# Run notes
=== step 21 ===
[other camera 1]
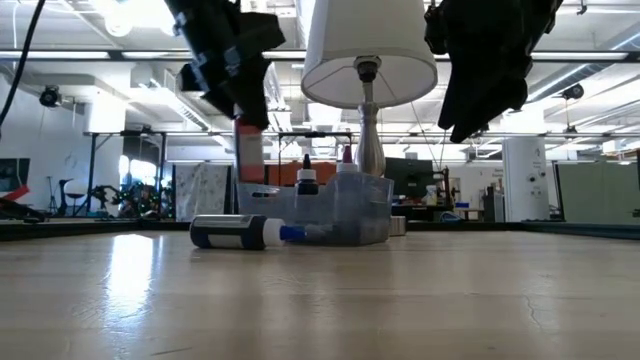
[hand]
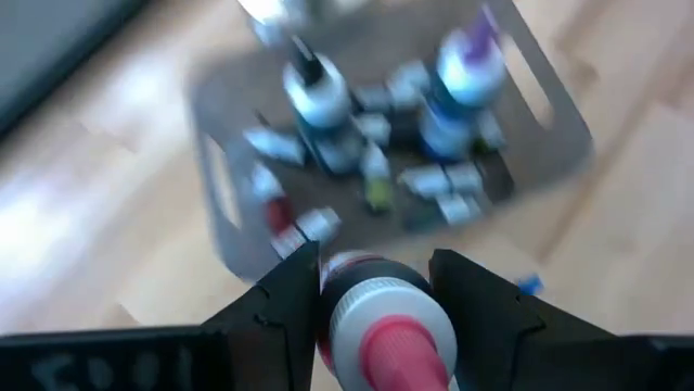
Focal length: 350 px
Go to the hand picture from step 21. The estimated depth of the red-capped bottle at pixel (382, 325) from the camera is 6.9 cm.
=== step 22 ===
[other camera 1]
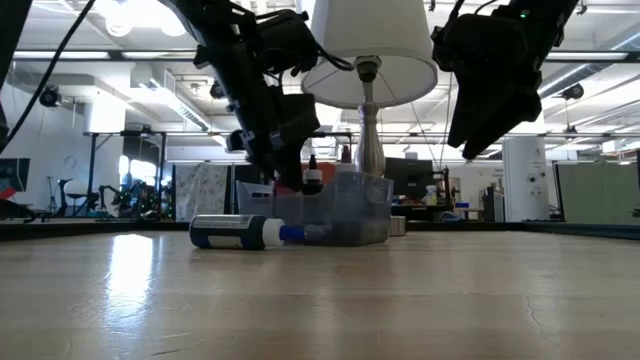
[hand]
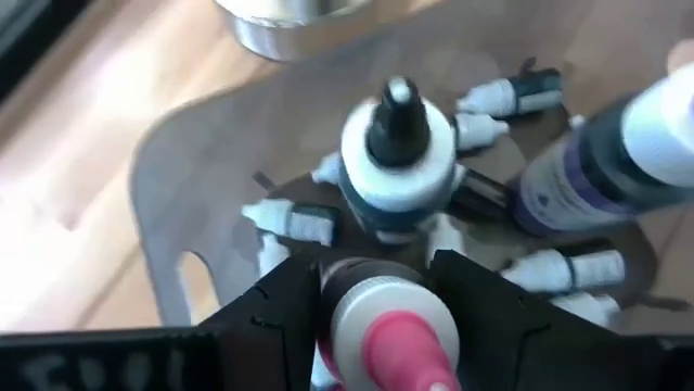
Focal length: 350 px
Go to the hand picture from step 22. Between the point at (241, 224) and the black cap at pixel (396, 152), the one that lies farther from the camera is the point at (241, 224).
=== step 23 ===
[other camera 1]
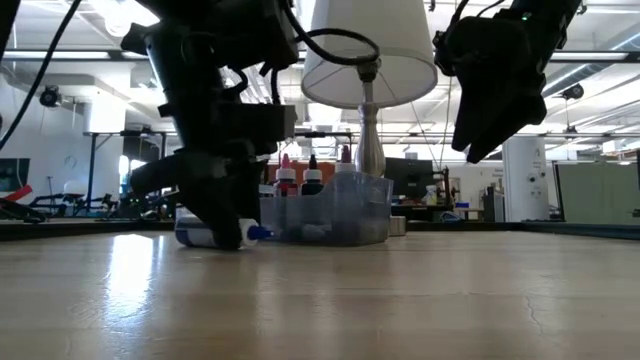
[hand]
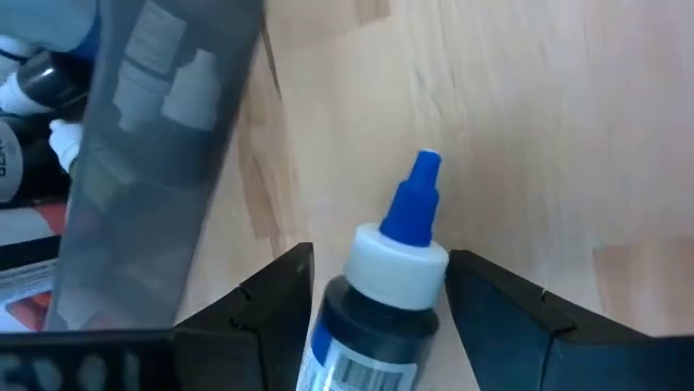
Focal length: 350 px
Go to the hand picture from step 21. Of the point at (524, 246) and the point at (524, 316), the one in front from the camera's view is the point at (524, 316).
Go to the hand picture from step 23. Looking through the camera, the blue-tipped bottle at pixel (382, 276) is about 8.9 cm away.
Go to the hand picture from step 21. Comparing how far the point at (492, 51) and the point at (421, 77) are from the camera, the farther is the point at (421, 77).
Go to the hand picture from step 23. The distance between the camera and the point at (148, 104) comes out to 11.9 cm.
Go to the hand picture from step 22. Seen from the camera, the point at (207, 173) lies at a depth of 19.6 cm.
